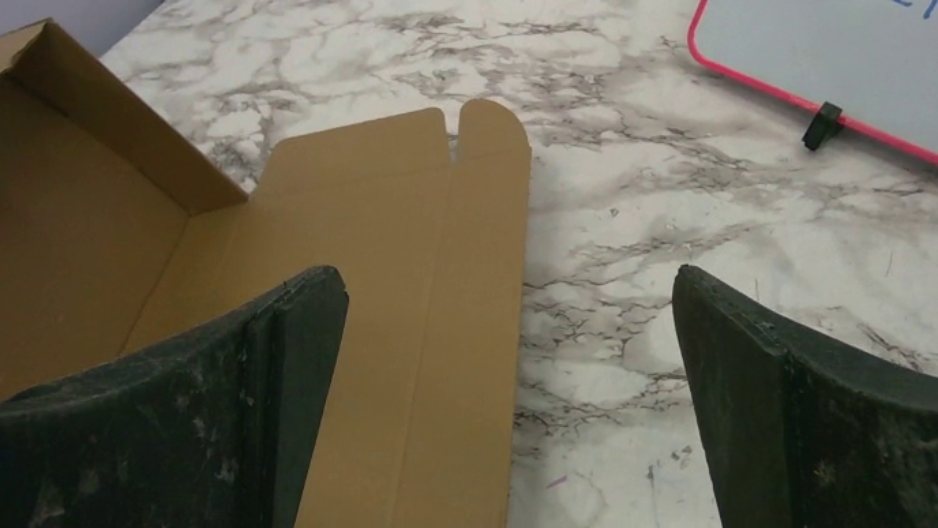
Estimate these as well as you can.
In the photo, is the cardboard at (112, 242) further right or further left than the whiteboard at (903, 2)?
left

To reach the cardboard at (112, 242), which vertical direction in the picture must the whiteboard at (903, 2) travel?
down

